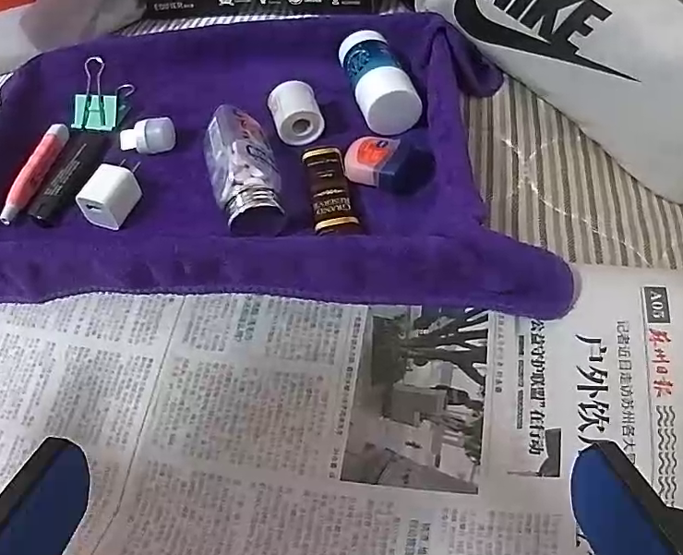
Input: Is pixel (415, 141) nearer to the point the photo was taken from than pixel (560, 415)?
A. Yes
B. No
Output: B.
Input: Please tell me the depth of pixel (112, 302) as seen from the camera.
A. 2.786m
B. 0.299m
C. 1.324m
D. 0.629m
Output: B.
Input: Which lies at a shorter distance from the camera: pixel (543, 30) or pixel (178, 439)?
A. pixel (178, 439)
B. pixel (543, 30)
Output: A.
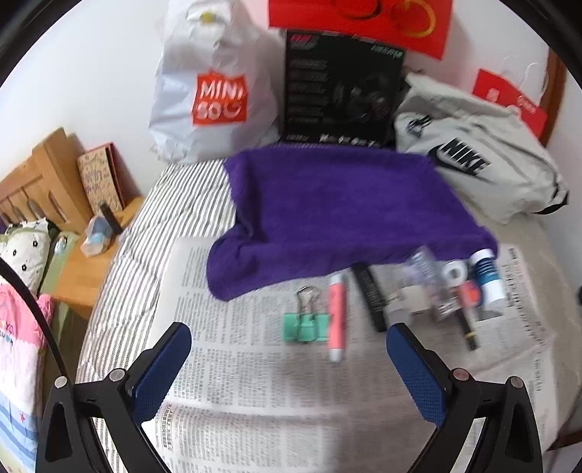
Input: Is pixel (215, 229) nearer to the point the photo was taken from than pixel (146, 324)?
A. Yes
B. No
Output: B.
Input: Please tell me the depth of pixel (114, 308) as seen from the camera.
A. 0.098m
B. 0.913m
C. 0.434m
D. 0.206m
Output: D.
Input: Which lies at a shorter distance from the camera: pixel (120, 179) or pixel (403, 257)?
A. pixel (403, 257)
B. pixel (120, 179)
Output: A.
